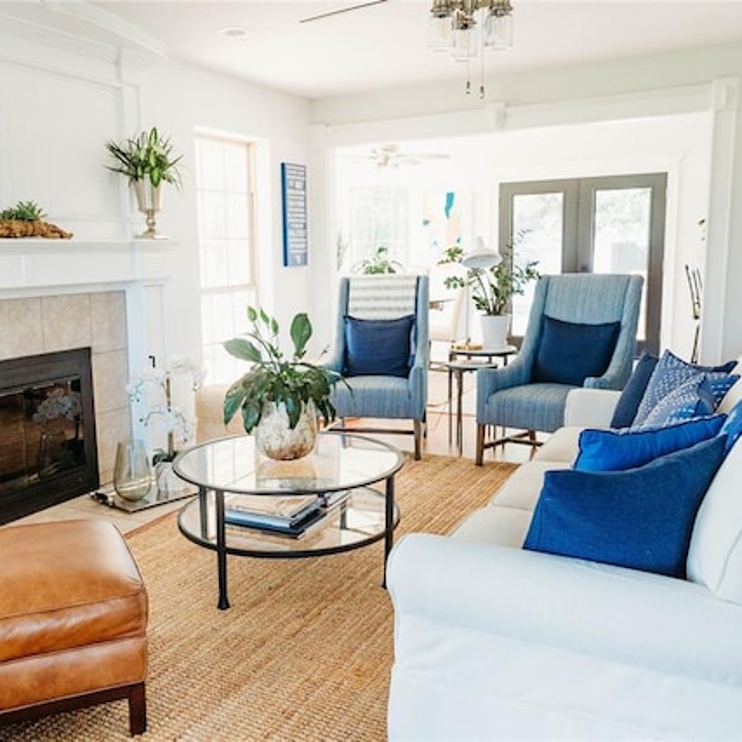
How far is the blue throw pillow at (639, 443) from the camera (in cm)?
171.3
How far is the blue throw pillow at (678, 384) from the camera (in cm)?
267.6
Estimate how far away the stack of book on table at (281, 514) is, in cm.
284.6
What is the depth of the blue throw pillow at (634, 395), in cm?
305.2
